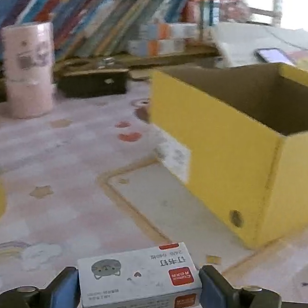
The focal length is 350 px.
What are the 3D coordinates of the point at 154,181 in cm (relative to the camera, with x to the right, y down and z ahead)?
(0.0, 3.3, 42.2)

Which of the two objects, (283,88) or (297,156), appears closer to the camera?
(297,156)

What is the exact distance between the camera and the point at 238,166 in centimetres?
31.5

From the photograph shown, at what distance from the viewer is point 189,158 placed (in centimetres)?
39.2

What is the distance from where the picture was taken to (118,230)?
1.115 ft

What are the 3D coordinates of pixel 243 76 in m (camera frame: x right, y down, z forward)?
(0.133, -0.117, 0.499)

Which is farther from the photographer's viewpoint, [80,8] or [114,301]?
[80,8]

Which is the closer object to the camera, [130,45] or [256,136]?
[256,136]

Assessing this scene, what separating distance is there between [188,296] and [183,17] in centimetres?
93.9

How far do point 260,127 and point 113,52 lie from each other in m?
0.677

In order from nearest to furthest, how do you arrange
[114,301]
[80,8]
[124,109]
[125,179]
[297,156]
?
[114,301]
[297,156]
[125,179]
[124,109]
[80,8]

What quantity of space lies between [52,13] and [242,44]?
467 mm

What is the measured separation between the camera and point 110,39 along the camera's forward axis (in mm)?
860

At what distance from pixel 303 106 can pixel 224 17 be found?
0.569 m

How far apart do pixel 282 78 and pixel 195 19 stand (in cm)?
51.8

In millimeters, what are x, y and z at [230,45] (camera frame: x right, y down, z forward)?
(192, -274, 824)

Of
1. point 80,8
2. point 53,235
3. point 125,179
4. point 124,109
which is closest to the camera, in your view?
point 53,235

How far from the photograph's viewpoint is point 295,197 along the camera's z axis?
12.19 inches

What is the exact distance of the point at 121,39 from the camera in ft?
2.878

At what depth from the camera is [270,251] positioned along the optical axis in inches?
12.49

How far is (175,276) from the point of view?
136 mm

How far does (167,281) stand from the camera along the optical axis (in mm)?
134

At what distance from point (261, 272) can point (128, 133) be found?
0.318 m
